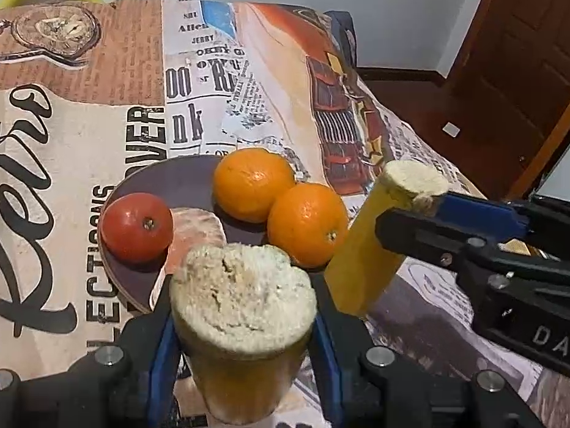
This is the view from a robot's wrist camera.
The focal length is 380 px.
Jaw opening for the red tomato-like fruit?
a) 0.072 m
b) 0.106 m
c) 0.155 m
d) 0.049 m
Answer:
d) 0.049 m
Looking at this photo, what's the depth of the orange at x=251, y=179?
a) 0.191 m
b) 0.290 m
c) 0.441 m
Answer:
b) 0.290 m
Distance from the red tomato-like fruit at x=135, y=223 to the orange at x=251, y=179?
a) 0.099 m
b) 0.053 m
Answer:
a) 0.099 m
